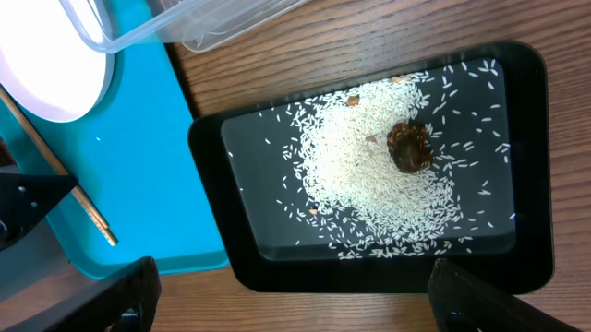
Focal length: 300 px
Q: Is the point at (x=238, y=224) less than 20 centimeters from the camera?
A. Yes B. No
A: B
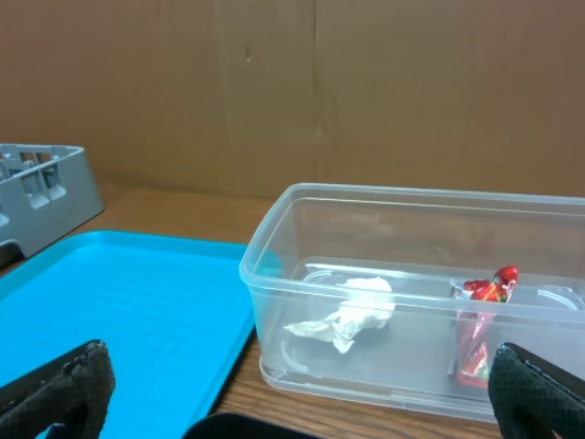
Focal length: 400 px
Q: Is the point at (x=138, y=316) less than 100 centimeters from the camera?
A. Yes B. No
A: A
